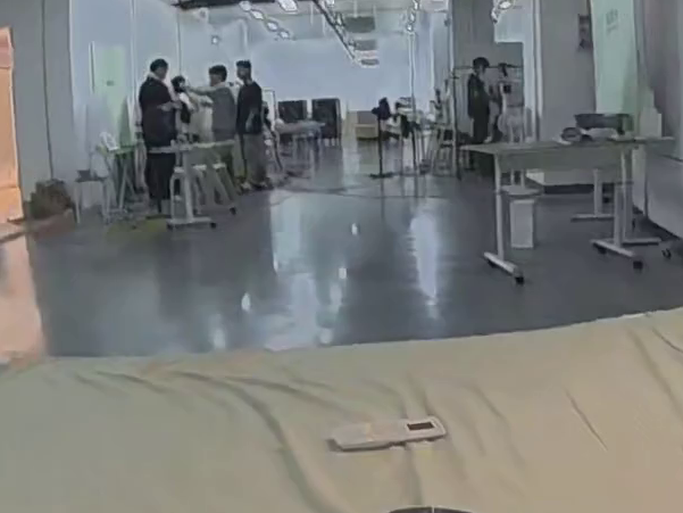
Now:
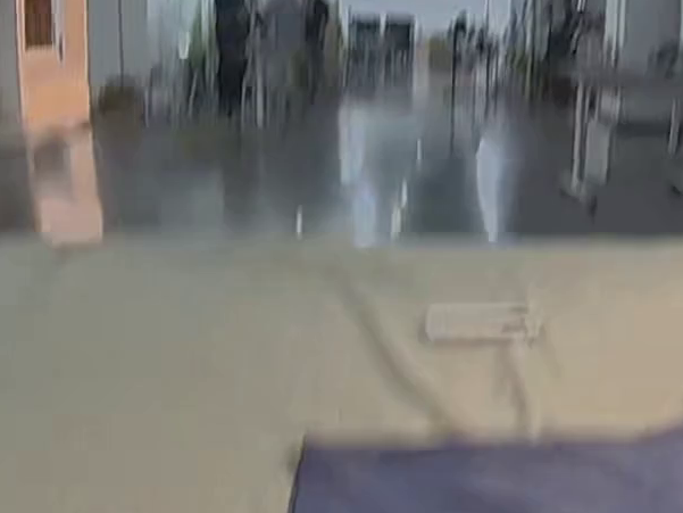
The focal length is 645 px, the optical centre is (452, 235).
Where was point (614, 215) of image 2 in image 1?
[542, 284]
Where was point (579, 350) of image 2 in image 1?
[480, 453]
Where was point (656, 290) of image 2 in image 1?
[560, 381]
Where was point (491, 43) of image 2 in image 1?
[417, 119]
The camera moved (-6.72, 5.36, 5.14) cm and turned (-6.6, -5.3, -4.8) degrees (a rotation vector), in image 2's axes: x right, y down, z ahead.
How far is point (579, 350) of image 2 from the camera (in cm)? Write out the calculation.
In image 1: (480, 453)
Lens distortion: too large to triangulate
Depth by eye ≈ 81.9 cm
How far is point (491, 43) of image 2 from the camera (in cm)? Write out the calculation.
In image 1: (417, 119)
Lens distortion: small
Without the rotation = (417, 119) rotated by (6.6, 5.3, 4.8) degrees = (490, 40)
Shift in y = 40 - 43 = -3 px, too small to triangulate
Depth by eye ≈ 675.8 cm
